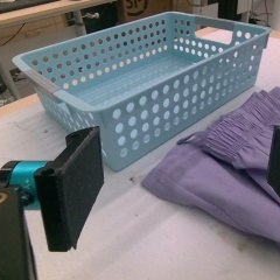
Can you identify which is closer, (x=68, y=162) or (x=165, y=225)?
(x=68, y=162)

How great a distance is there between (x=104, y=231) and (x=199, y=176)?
92 millimetres

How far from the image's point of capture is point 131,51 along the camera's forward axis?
0.445m

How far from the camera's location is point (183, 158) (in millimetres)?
245

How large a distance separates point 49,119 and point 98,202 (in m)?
0.181

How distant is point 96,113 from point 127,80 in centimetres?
23.9

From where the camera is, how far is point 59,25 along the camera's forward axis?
1.995 m

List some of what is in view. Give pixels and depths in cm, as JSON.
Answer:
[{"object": "gathered waistband", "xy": [243, 124], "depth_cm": 26.3}]

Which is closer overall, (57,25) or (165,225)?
(165,225)

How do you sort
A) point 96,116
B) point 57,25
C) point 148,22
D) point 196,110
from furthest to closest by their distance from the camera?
point 57,25, point 148,22, point 196,110, point 96,116

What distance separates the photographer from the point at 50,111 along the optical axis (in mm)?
356

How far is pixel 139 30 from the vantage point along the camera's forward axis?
43.9 cm

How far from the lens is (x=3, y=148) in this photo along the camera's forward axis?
326mm

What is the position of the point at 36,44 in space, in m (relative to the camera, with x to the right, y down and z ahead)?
(-0.715, -0.665, 1.821)

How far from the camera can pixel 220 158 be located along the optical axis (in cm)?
24.4

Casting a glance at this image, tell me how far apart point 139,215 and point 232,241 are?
0.079 meters

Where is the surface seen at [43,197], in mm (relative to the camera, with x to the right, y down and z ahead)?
(-26, 16, 71)

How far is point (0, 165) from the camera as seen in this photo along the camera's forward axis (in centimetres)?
29.9
